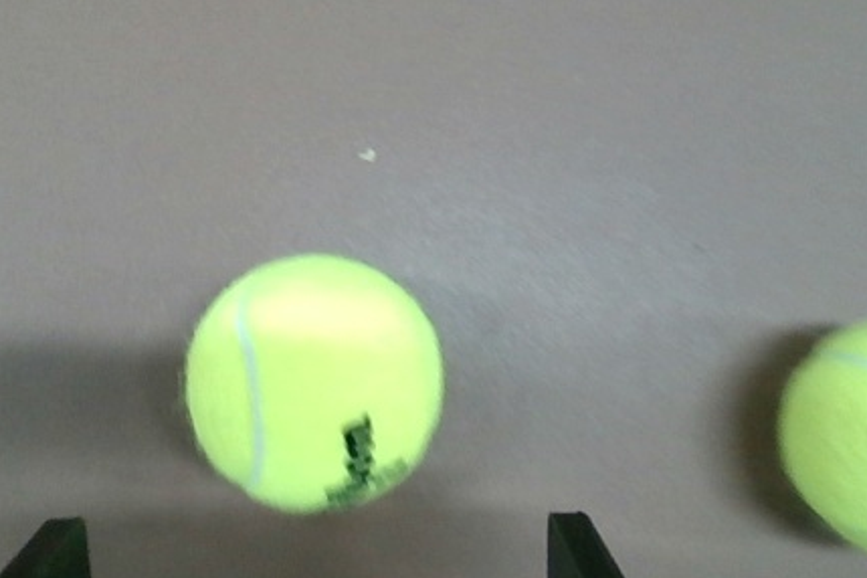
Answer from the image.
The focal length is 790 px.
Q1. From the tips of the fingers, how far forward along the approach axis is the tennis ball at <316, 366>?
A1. 2.7 centimeters

